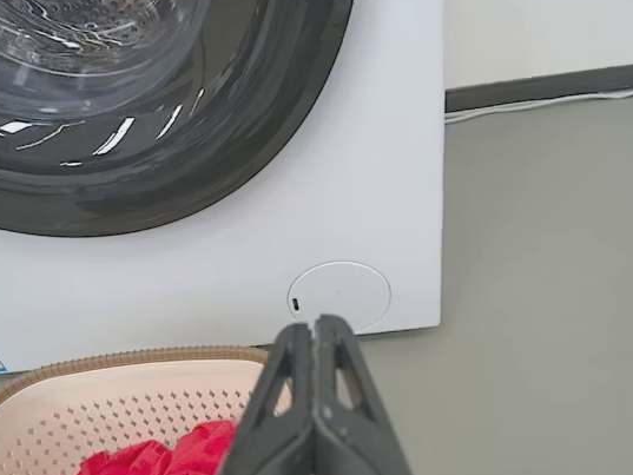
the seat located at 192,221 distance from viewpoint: Not in frame
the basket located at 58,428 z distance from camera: 54.0cm
